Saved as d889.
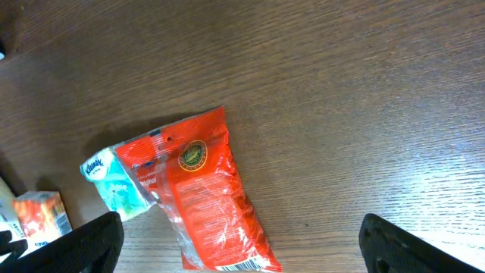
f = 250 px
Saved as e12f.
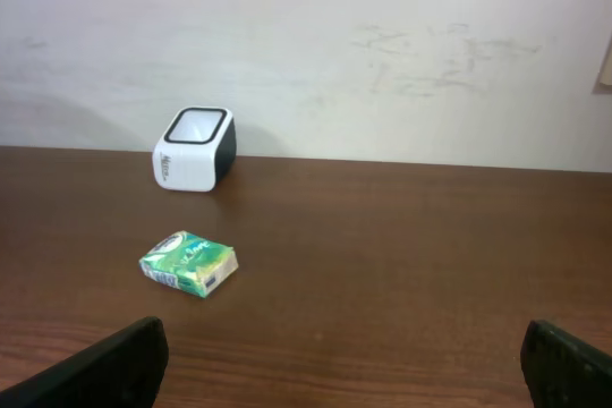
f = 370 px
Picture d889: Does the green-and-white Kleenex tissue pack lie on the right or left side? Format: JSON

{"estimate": "left"}

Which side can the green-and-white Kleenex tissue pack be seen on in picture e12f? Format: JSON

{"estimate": "left"}

